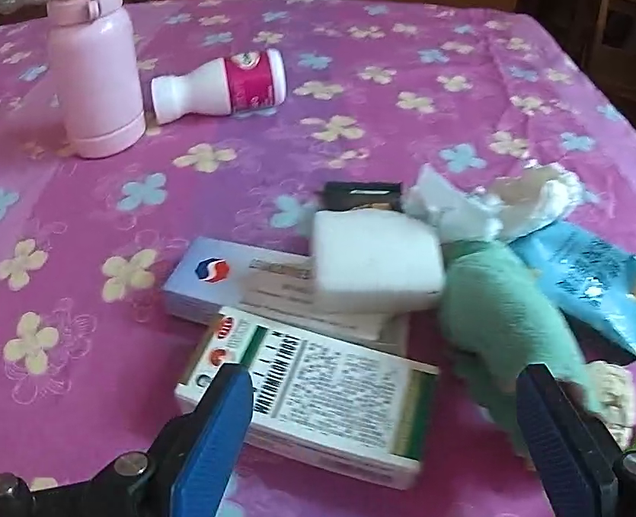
How far back is the point at (72,106) relative to the point at (159,362), as seen by the camera?
(1) 5.0 inches
(2) 3.2 inches
-> (2) 3.2 inches
What is the depth value of the point at (533,202)?
(1) 6.0 inches
(2) 9.3 inches
-> (2) 9.3 inches
From where this photo was taken, how far away is the point at (599,309)?
(1) 3.4 inches
(2) 8.7 inches
(3) 13.9 inches
(4) 5.4 inches
-> (2) 8.7 inches
Nearer to camera: the point at (599,304), or the point at (103,241)?
(1) the point at (103,241)
(2) the point at (599,304)
-> (2) the point at (599,304)
Can you measure the point at (561,266) to the point at (599,304)?
(1) 2.5 inches
(2) 1.2 inches
-> (2) 1.2 inches
How far apart are the point at (103,241) and the point at (159,362) in real space, point to point?
(1) 3.9 inches
(2) 2.6 inches
-> (1) 3.9 inches
